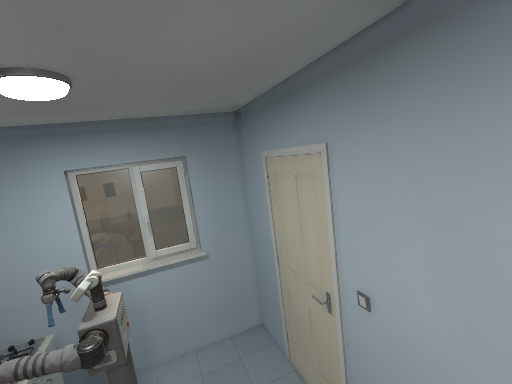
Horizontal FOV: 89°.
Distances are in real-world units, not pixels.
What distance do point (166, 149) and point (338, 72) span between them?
1.806m

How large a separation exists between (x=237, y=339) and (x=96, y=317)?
1.956 meters

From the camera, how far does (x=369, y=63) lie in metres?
1.094

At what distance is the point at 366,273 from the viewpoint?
1335 mm

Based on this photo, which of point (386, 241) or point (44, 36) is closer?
point (44, 36)

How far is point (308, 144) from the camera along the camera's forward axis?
1608mm

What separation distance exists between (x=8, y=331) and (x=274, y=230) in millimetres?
2419

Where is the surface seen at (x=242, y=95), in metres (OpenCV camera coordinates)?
(-0.107, -0.764, 2.043)

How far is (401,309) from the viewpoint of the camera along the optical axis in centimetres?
116.7

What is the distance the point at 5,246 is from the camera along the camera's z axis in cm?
212.9

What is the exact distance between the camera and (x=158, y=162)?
2.591 metres

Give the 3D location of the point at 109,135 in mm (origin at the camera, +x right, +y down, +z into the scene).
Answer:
(-1324, -511, 2334)

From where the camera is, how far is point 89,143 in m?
2.282

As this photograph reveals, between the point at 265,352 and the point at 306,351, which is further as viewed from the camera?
the point at 265,352

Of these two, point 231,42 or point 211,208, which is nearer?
point 231,42

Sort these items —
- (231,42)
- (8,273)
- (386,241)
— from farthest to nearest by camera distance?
(8,273) > (386,241) > (231,42)

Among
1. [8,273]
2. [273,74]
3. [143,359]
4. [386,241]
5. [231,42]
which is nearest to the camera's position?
[231,42]

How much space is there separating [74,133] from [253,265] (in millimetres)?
2198

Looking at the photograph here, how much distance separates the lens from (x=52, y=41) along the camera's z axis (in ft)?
2.841

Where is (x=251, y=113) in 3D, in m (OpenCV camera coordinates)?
(-0.041, -0.713, 2.344)

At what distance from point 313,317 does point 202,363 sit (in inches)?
56.69

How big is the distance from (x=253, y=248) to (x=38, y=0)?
2.638m

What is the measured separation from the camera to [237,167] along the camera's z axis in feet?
9.256
